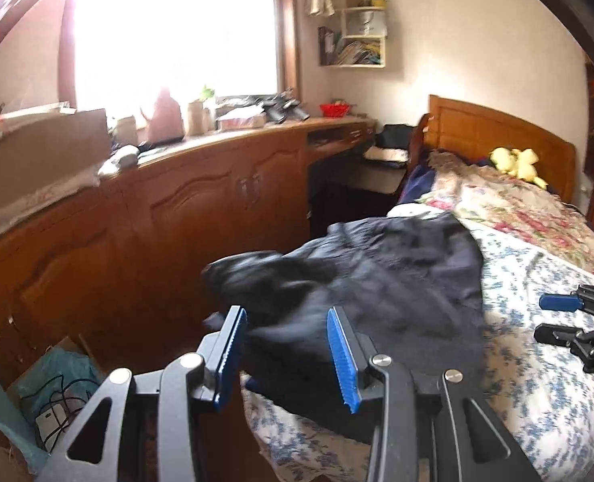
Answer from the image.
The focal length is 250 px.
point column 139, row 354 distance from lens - 0.5 m
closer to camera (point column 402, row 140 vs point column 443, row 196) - point column 443, row 196
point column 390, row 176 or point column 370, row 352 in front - point column 370, row 352
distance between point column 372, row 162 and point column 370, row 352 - 1.6 m
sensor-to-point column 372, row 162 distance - 1.5 m
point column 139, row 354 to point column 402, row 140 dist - 1.9 m
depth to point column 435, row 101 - 1.5 m
